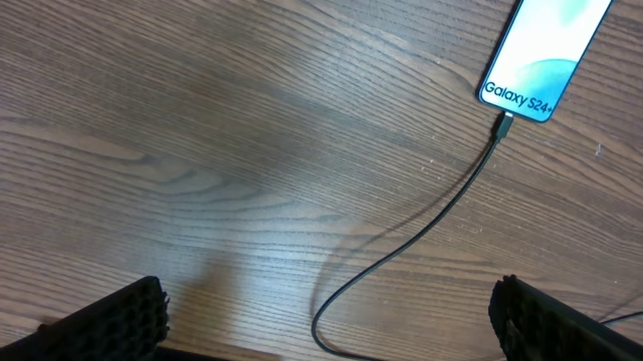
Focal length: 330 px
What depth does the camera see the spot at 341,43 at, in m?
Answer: 0.264 m
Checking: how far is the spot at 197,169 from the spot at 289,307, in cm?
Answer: 17.2 cm
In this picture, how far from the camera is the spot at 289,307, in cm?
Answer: 34.5 cm
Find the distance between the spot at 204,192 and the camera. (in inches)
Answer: 11.6 in
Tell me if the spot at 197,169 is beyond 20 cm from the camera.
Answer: Yes
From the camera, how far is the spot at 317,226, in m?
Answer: 0.317 m
